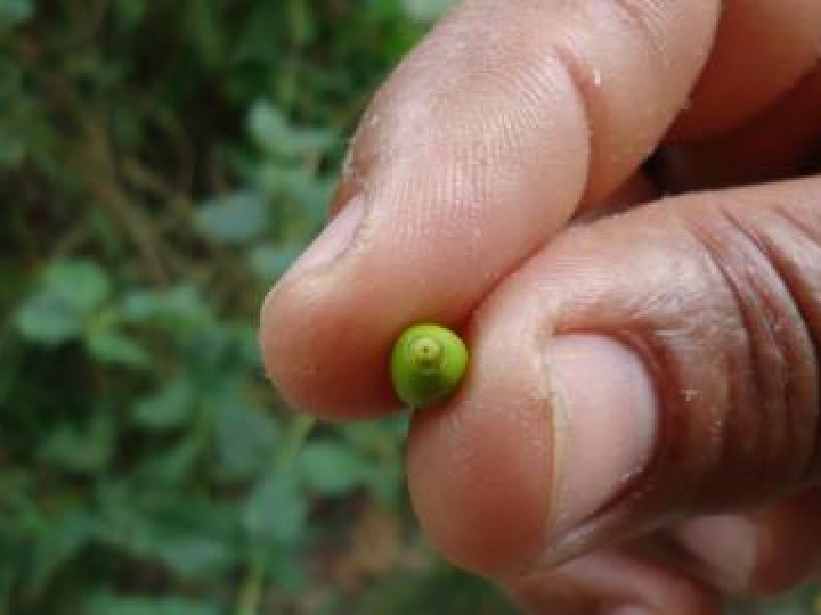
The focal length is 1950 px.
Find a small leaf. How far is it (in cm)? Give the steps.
Pixel: (62, 301)
Endpoints: (26, 338), (99, 267)
Size in the image = √((99 − 26)² + (338 − 267)²) = 102 px
Physical size ≈ 2.3 cm
Depth = focal length × physical size ÷ size in the image = 1950 × 2.3 ÷ 102 = 44.0 cm
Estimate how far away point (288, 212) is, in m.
0.447
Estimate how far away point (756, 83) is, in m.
0.387
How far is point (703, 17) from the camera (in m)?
0.357
